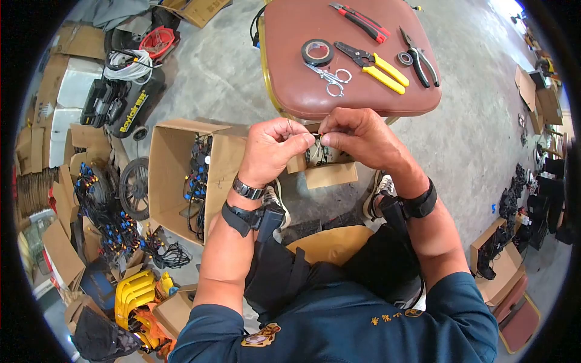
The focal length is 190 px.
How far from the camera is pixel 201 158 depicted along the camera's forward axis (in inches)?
30.59

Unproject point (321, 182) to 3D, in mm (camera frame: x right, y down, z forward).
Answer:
(95, -9, 682)

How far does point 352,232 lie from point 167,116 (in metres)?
1.11

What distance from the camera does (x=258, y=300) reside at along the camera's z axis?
404 mm

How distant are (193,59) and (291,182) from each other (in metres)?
0.91

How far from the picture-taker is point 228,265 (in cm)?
29.2

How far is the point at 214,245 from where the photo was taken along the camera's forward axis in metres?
0.29

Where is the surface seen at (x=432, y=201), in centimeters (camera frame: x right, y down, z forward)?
(20.6, 2.6, 22.4)

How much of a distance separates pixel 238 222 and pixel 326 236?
13.43 inches

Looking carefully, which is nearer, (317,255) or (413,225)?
(413,225)

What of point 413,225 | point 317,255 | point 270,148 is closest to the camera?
point 270,148

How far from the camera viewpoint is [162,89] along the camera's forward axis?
799 mm

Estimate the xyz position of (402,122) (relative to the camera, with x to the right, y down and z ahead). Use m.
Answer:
(0.475, -0.274, 0.688)

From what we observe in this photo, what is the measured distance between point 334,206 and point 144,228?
1.16 m

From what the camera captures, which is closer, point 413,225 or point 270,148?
point 270,148

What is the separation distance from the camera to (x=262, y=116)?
0.78 metres

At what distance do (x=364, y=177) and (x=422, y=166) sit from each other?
0.31m

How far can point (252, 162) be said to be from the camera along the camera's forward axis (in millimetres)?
250

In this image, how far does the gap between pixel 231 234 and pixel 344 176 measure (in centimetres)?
48.9

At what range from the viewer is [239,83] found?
2.502ft

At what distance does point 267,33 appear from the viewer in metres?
0.30

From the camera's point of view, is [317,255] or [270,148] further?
[317,255]

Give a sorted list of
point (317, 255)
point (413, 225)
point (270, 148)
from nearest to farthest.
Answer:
point (270, 148) < point (413, 225) < point (317, 255)
